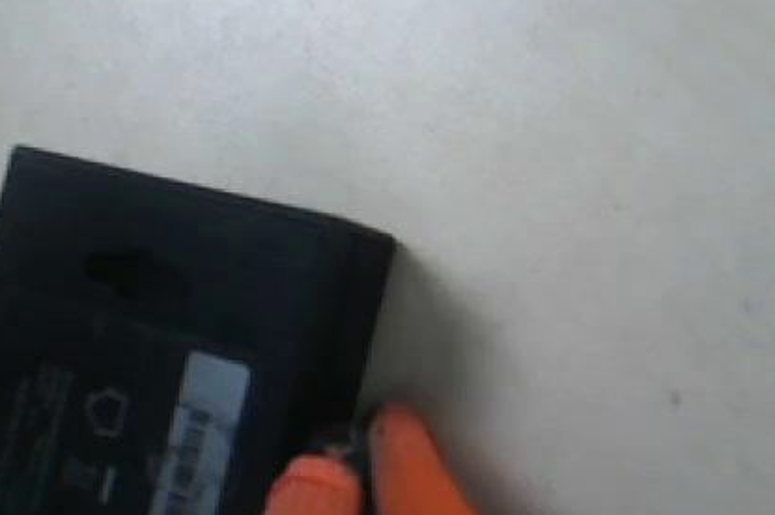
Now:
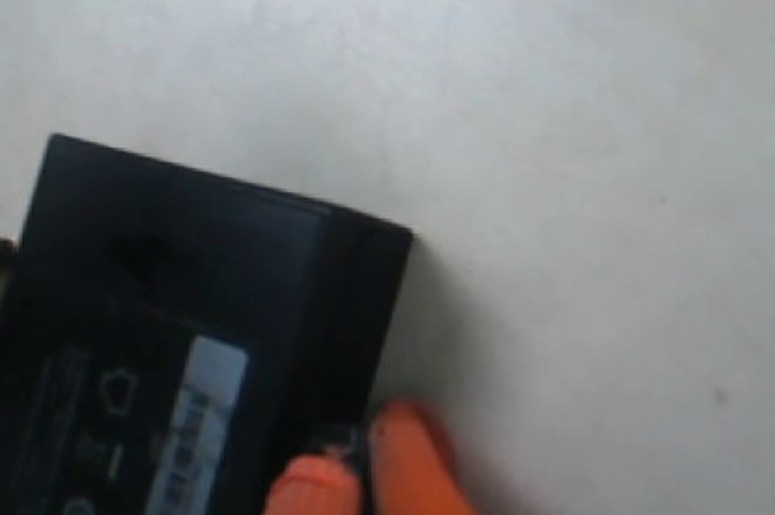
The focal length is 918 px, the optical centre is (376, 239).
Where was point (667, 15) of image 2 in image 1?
[622, 27]
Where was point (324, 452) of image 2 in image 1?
on the gripper
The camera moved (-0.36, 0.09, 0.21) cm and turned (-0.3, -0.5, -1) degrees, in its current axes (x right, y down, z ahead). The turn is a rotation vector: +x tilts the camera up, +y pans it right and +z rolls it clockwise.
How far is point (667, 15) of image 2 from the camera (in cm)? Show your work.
Match in image 1: (622, 27)
Lens distortion: small
With the camera's turn undone = (622, 27) rotated by (0.3, 0.5, 1) degrees = (635, 26)
Disparity in x = 635 - 667 = -32 px
Pixels from centre = 635 - 376 = 259 px
Depth = (focal length · move right - pixels from centre · move ahead) / disparity = (918 · (-0.36) - 259 · 0.21) / (-32) = (-330.48 - 54.39) / (-32) = -384.87 / (-32) = 12.0 cm
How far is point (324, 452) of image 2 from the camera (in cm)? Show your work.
Match in image 1: it moves with the camera, so can't triangulate
Depth ≈ 10.4 cm
